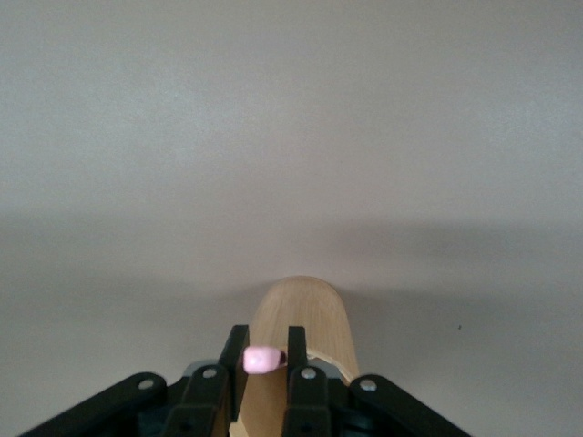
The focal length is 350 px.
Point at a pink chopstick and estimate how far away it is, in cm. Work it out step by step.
Pixel: (260, 360)
Edges: (264, 346), (264, 373)
Size in pixels = 373 − 346 = 27 px
Physical size ≈ 1.2 cm
Depth = focal length × physical size / size in pixels = 350 × 1.2 / 27 = 15.6 cm
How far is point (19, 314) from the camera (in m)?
0.34
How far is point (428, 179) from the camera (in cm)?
29.7
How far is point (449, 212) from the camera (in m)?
0.30
